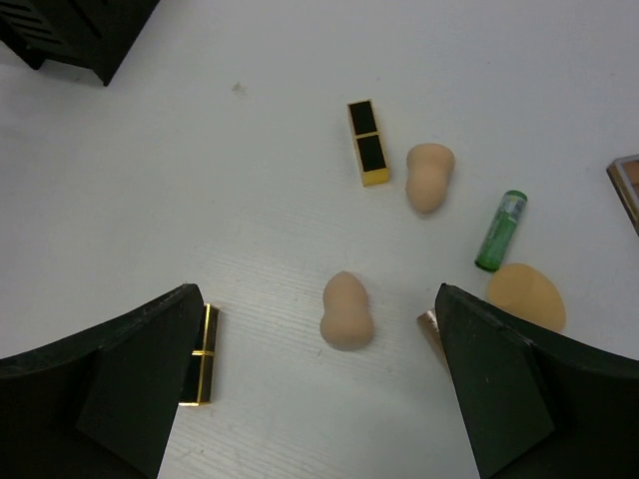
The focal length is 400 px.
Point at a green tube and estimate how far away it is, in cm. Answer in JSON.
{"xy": [500, 231], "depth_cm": 29.8}
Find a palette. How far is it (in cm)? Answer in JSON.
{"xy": [628, 185], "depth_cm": 30.4}
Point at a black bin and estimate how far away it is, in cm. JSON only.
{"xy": [80, 35], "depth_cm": 37.9}
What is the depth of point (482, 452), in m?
0.106
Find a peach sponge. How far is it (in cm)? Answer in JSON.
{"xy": [346, 311], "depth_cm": 27.7}
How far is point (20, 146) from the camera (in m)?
0.411
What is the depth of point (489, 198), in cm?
32.5
